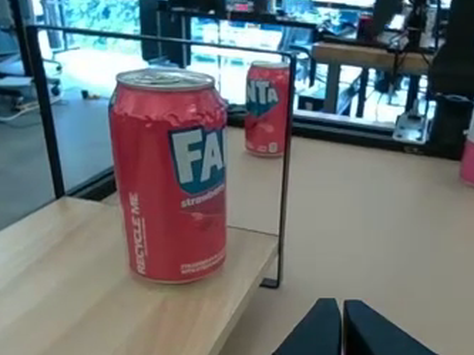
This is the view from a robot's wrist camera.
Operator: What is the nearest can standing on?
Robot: The nearest can is standing on a light wooden board.
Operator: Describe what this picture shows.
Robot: A red strawberry Fanta can stands in front of a thin dark metal frame, with a second similar can behind it and a cluttered workspace in the background.
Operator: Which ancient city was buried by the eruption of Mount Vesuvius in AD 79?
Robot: The Roman city of Pompeii was buried by that eruption.
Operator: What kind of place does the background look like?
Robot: A workshop or lab
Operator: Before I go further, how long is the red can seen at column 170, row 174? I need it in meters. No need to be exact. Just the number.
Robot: 0.13
